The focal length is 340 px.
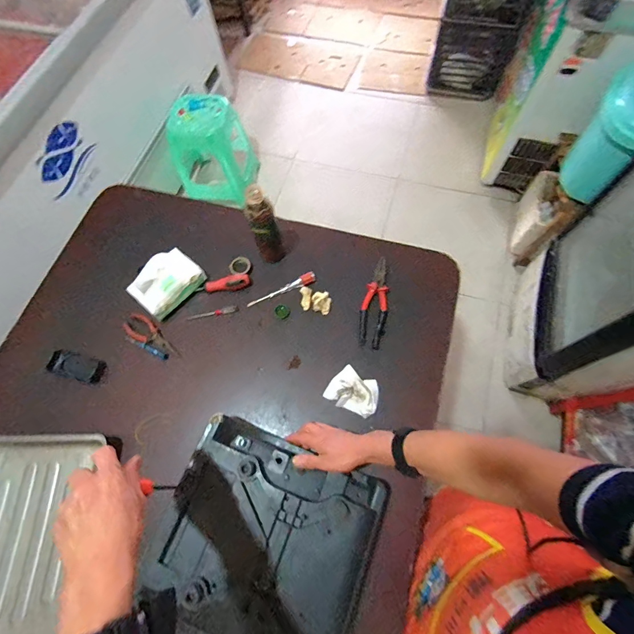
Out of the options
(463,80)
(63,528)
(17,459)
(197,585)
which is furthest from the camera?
(463,80)

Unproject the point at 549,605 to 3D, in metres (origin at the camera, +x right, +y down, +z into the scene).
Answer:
(0.239, 0.296, 0.353)

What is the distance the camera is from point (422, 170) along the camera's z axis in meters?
1.829

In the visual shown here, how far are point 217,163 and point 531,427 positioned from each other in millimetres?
1784

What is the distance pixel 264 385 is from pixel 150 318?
304 mm

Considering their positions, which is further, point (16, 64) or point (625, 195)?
point (16, 64)

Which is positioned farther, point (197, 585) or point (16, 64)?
point (16, 64)

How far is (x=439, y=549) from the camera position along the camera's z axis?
601 mm

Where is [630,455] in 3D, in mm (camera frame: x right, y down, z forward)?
(982, 432, 1078)

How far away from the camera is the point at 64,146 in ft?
3.929

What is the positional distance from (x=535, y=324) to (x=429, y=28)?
194.0cm

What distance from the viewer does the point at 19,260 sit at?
1.164 metres

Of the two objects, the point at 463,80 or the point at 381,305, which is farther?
the point at 463,80

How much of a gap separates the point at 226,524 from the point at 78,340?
0.568 metres

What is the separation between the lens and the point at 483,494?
1.402ft

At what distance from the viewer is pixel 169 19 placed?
1.539 meters

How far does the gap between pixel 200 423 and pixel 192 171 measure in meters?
1.403

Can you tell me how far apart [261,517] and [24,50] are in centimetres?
229.1

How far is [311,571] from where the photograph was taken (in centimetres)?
54.5

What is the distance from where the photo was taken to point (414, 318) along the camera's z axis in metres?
0.751

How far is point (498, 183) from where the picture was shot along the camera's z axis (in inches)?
65.31

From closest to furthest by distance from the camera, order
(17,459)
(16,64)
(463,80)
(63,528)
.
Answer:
(63,528) < (17,459) < (16,64) < (463,80)

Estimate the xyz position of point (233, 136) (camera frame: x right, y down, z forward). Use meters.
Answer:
(-0.397, -0.858, 1.640)
